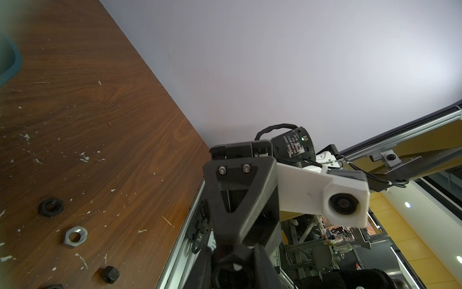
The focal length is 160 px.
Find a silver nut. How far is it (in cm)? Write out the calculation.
Pixel: (77, 229)
Opposite edges: (70, 229), (79, 244)
Size in the image = √((79 - 70)² + (244 - 229)²) = 17 px
Physical size ≈ 2.4 cm
Depth = focal length × physical size / size in the image = 160 × 2.4 / 17 = 22.6 cm
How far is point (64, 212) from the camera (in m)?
0.231
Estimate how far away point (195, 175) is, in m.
0.513
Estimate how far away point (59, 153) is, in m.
0.254
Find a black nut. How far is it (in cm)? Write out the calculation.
Pixel: (52, 206)
Opposite edges: (47, 199), (54, 215)
Size in the image = √((54 - 47)² + (215 - 199)²) = 17 px
Physical size ≈ 2.2 cm
Depth = focal length × physical size / size in the image = 160 × 2.2 / 17 = 20.7 cm
